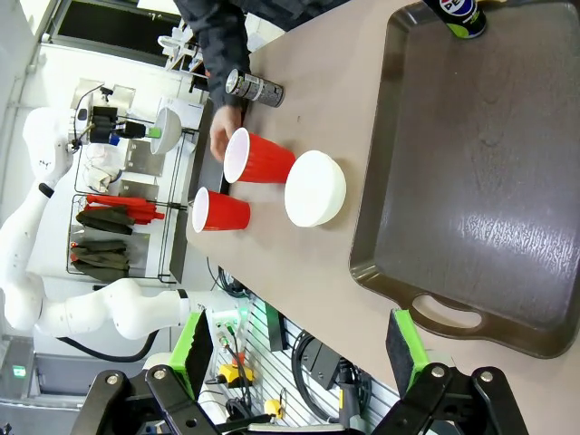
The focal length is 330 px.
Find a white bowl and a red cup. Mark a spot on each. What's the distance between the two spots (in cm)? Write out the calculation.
White bowl: at (314, 194), depth ~ 45.2 cm
Red cup: at (255, 159), depth ~ 52.6 cm
Difference across the image ~ 11.2 cm
Depth difference = 52.6 - 45.2 = 7.4 cm
Straight-line distance = sqrt(difference across the image**2 + depth difference**2) = sqrt(11.2**2 + 7.4**2) = 13.4 cm
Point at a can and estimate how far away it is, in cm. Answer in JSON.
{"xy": [245, 85], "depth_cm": 60.1}
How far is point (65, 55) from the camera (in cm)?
264.0
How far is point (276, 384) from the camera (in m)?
0.806
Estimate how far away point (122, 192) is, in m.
3.682
